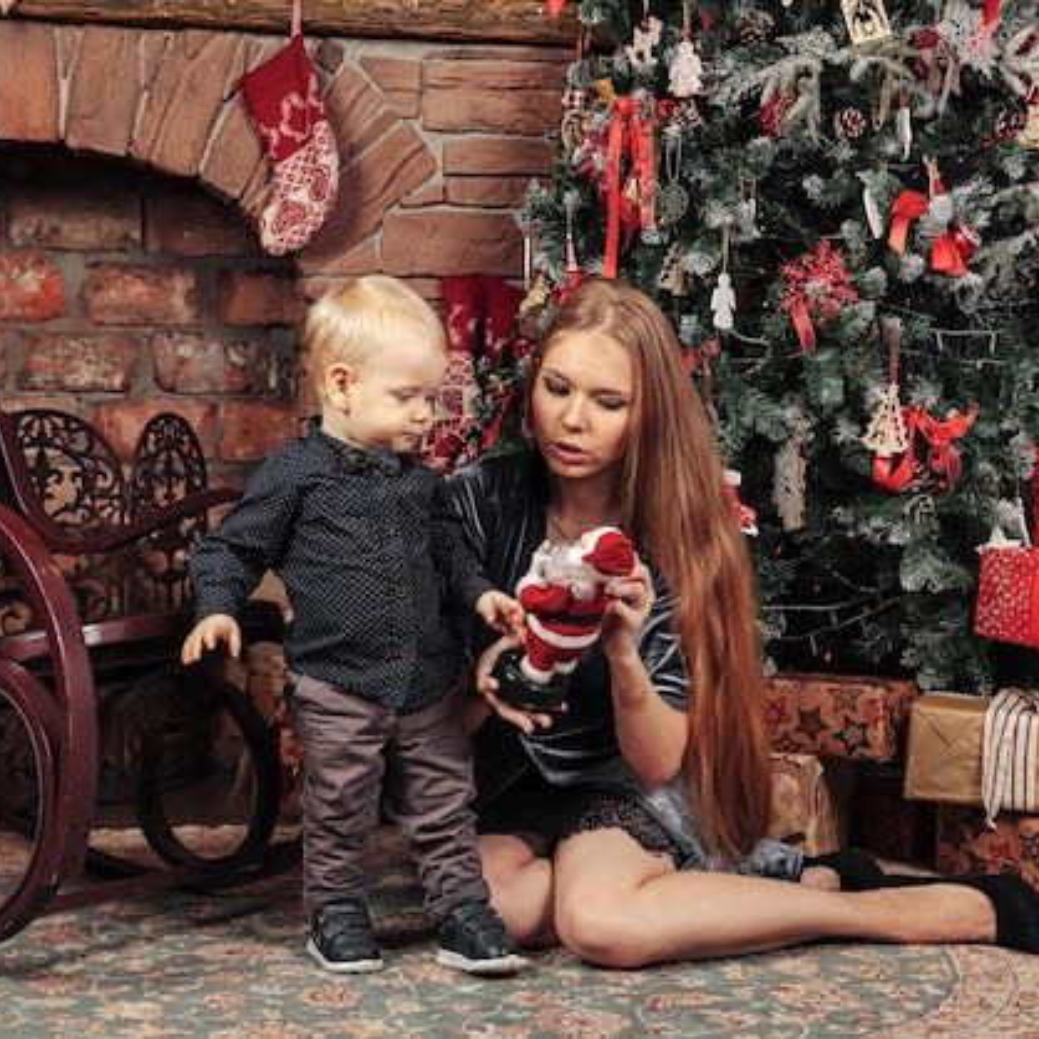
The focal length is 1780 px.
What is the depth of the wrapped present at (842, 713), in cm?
283.2
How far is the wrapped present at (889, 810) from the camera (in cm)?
299.4
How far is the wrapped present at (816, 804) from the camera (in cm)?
279.9
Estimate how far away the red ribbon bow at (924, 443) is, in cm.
279.1
